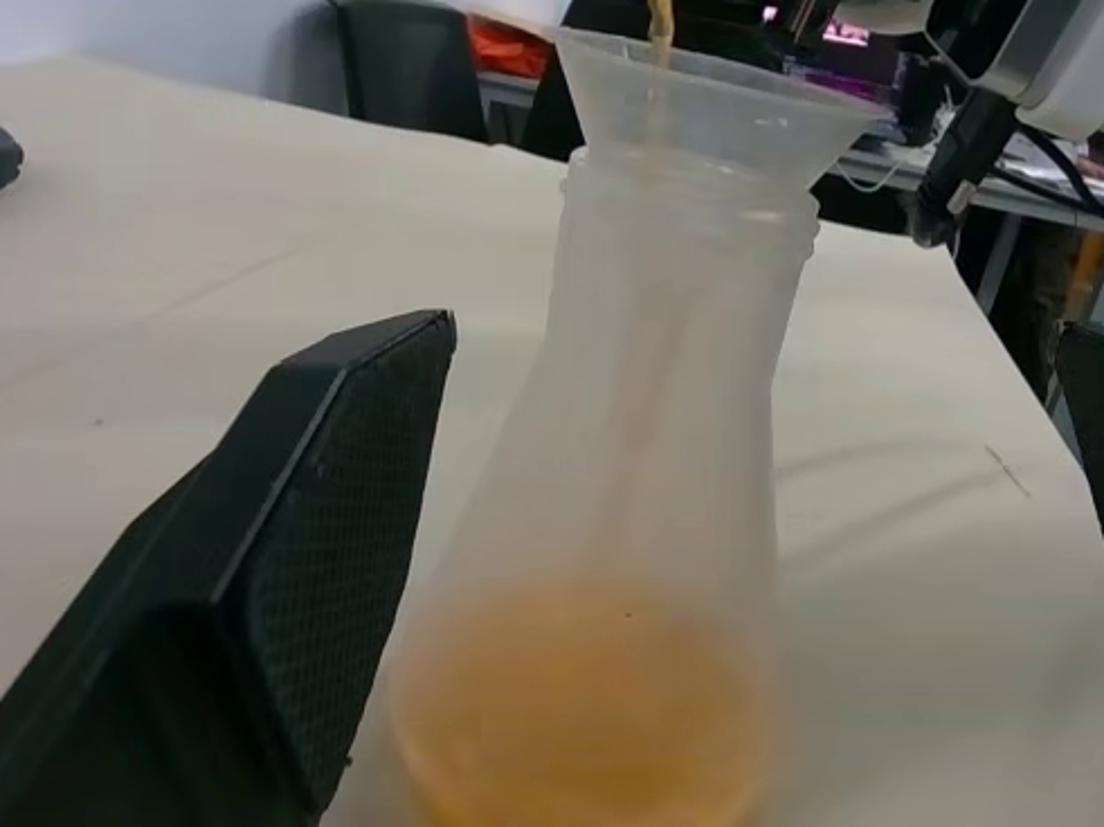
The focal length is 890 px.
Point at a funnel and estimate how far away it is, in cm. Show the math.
Location: (754, 120)
Edges: (572, 89), (855, 139)
Apparent span = √((855 − 572)² + (139 − 89)²) = 287 px
Real span ≈ 4.5 cm
Distance from the camera = focal length × real span / apparent span = 890 × 4.5 / 287 = 14.0 cm
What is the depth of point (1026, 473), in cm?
40.8
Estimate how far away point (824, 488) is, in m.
0.349
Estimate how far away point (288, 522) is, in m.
0.061
